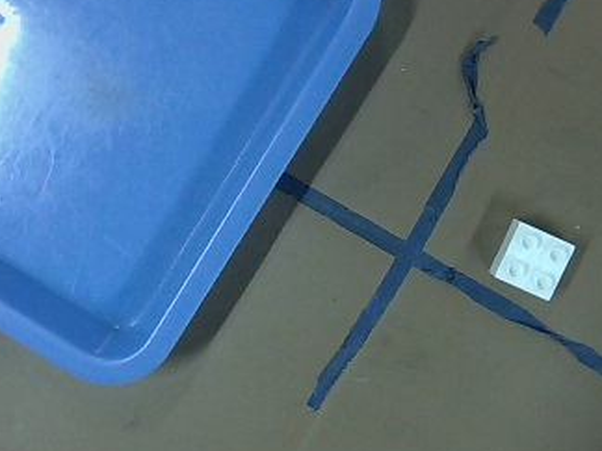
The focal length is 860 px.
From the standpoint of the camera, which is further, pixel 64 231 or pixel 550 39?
pixel 64 231

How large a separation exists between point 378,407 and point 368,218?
0.106 m

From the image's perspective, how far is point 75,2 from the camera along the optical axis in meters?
0.459

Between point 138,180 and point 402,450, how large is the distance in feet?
0.677

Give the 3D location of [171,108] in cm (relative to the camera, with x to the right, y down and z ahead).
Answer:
(-6.7, -6.1, 46.1)

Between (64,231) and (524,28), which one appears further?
(64,231)

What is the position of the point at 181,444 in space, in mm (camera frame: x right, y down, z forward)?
(-67, 123, 483)

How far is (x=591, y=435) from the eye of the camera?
1.516 feet

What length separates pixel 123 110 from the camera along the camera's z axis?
0.463 m

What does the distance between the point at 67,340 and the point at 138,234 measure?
66 millimetres

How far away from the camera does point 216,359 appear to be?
47.6 cm

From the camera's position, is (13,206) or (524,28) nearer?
(524,28)

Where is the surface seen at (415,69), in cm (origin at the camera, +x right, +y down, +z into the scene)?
(6.0, -8.1, 44.8)

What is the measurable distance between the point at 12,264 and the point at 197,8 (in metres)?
0.171

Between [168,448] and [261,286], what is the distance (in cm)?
10.7

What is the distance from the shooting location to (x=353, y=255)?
462mm

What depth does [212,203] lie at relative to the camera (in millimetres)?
463

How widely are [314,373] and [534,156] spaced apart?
16.7 cm

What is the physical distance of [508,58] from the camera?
442 millimetres

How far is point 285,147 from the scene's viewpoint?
0.427m

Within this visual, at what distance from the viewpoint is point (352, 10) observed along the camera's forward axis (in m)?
0.414
